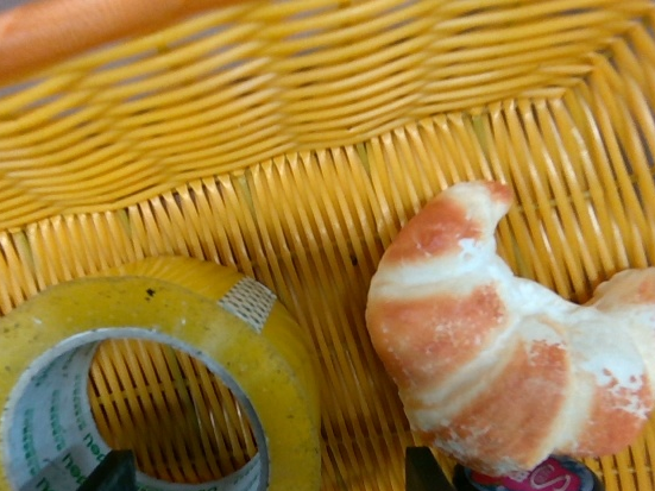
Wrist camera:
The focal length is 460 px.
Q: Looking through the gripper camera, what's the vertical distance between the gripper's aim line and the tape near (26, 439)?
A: That's 1.3 centimetres up, gripper frame.
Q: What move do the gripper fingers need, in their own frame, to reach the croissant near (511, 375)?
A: Travel 7.0 centimetres right, 3.9 centimetres up and 3.1 centimetres back.
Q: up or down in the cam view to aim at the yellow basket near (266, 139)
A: Nudge it up.
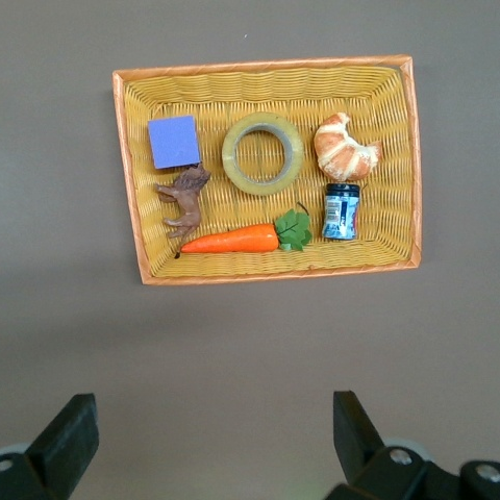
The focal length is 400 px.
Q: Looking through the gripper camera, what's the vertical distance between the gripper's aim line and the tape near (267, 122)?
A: That's 18.9 centimetres up, gripper frame.
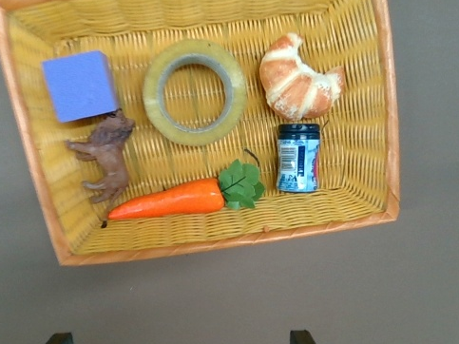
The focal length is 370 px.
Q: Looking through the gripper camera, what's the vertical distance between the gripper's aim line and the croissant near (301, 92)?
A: That's 15.2 centimetres up, gripper frame.
